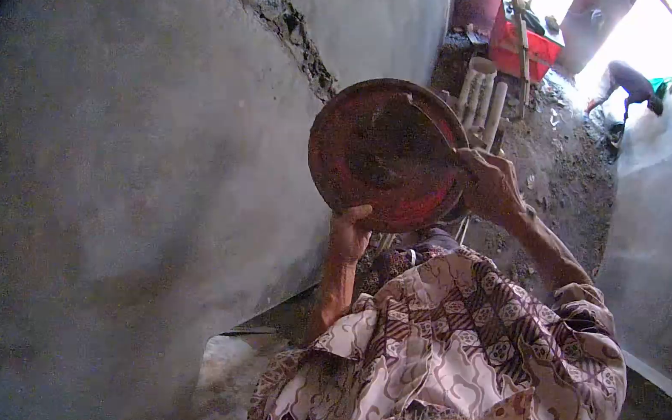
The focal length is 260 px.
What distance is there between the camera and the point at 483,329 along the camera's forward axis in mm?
231

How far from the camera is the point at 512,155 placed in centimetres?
237.5

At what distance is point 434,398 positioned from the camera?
162mm

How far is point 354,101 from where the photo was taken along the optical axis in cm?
47.2

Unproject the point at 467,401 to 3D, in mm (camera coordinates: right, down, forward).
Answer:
(105, 148, 146)

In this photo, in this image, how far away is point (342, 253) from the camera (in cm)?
46.0

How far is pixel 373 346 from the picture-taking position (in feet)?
0.86

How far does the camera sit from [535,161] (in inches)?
89.68

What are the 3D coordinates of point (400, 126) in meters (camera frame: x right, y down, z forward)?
(0.120, -0.157, 0.462)

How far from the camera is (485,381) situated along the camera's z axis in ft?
0.53

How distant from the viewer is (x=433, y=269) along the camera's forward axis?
408 mm

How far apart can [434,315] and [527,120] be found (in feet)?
10.50

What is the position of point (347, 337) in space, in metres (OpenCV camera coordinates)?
(0.014, 0.157, 0.297)
